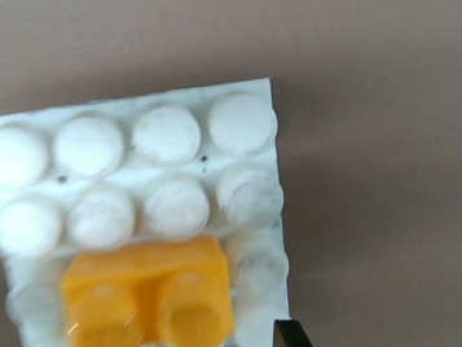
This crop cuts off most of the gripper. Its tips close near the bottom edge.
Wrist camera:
Hey, is the yellow block within 9 mm of your fingertips right now?
[a] No
[b] Yes
[a]
